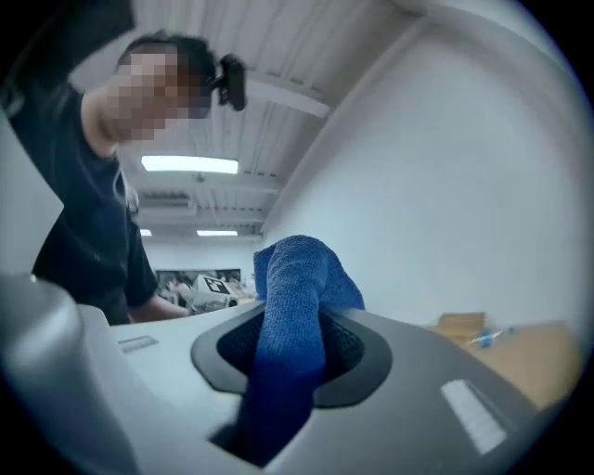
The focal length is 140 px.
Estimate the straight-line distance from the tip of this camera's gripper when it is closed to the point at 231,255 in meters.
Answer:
4.632

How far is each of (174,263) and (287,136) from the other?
14.367 ft

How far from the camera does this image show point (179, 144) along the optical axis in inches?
57.17

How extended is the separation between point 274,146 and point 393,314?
7.643 ft

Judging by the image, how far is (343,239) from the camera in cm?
120.1

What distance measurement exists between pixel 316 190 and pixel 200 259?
13.093 feet

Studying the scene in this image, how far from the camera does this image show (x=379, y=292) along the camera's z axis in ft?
2.810

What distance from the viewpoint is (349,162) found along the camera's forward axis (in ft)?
3.607

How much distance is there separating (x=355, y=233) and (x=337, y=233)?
0.221 metres

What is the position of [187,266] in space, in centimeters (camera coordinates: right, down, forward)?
(-320.4, 96.6, 350.5)

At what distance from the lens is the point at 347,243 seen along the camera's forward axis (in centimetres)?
115.8

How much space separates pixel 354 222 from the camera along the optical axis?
109.0 centimetres

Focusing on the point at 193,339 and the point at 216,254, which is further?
the point at 216,254

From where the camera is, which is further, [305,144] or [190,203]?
[190,203]

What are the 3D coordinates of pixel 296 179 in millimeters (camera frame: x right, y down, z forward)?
(7, -853, 2098)

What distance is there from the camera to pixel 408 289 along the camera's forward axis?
0.663m

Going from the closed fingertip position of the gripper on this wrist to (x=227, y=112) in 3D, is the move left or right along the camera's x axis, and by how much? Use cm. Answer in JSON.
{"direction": "left", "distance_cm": 79.9}

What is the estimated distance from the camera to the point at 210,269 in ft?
12.552

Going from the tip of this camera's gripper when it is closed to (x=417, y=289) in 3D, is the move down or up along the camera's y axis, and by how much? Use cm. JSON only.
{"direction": "down", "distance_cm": 26.3}

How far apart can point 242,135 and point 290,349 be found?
7.204 feet

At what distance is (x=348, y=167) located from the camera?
3.660ft

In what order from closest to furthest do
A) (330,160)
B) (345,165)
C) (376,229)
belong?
(376,229)
(345,165)
(330,160)

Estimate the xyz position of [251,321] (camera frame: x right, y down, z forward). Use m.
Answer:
(-0.026, 0.050, 0.070)

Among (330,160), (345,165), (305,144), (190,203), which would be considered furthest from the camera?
(190,203)

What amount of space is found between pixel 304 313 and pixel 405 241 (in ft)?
2.941

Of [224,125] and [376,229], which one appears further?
[224,125]

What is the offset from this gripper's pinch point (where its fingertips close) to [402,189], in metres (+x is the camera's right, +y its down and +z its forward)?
(0.649, -0.322, 0.602)
